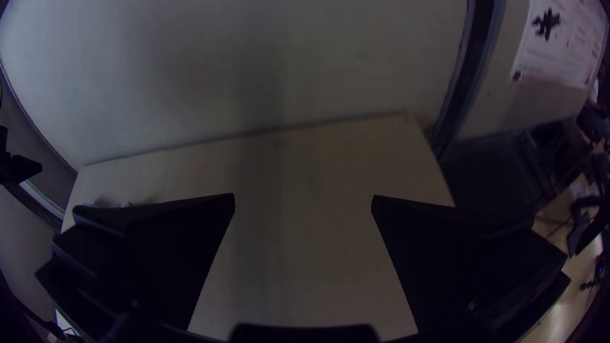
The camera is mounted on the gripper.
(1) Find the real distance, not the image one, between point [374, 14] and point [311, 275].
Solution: about 43.9 centimeters
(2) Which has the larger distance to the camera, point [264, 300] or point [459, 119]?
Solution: point [459, 119]
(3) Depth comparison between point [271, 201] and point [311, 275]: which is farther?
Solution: point [271, 201]
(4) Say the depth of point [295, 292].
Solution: about 27.8 centimeters
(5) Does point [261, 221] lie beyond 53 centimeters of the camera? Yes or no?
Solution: no
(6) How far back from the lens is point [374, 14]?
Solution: about 31.4 centimeters
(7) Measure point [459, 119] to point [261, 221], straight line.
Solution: about 57.0 centimeters
